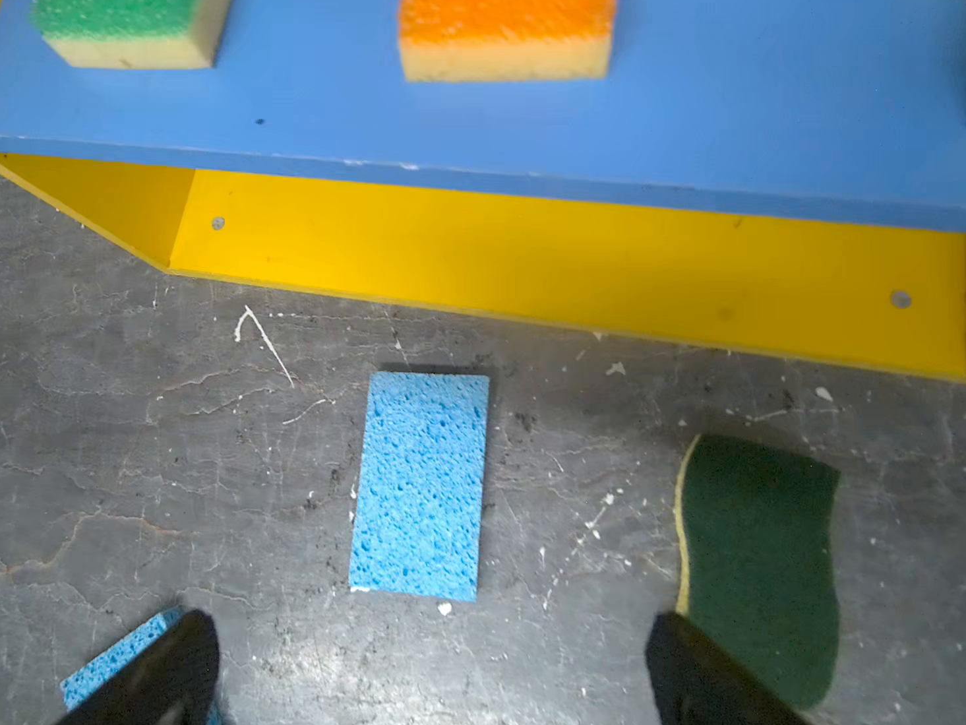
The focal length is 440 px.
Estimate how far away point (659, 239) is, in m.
0.269
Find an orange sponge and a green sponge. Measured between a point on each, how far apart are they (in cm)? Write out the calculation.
Orange sponge: pixel (477, 29), depth ≈ 14.3 cm
Green sponge: pixel (108, 24), depth ≈ 17.0 cm
Offset in the image plane ≈ 14.0 cm
Depth offset = 17.0 - 14.3 = 2.7 cm
Total distance = √(offset in the image plane² + depth offset²) = √(14.0² + 2.7²) = 14.3 cm
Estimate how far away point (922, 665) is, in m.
0.223
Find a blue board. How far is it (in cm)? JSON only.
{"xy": [789, 101], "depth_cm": 13.8}
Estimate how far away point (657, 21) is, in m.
0.151
